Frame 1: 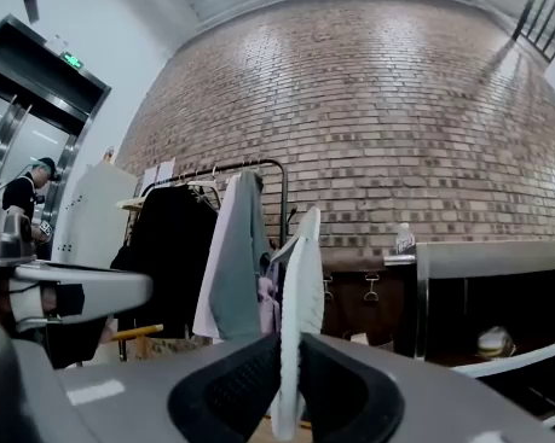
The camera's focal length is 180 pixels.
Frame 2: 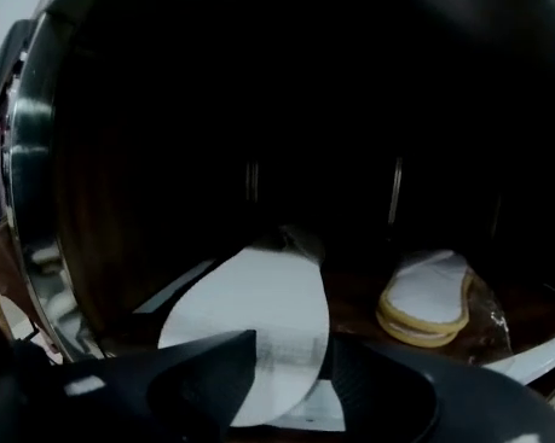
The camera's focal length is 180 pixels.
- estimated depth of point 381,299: 0.144 metres
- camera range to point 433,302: 0.115 metres
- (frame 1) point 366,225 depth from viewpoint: 0.797 metres
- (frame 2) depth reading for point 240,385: 0.065 metres
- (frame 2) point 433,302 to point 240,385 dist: 0.160 metres
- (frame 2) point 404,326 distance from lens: 0.113 metres
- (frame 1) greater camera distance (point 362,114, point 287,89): Point 287,89
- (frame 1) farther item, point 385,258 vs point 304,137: Point 304,137
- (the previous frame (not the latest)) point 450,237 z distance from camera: 0.643 metres
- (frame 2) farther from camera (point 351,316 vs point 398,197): Point 398,197
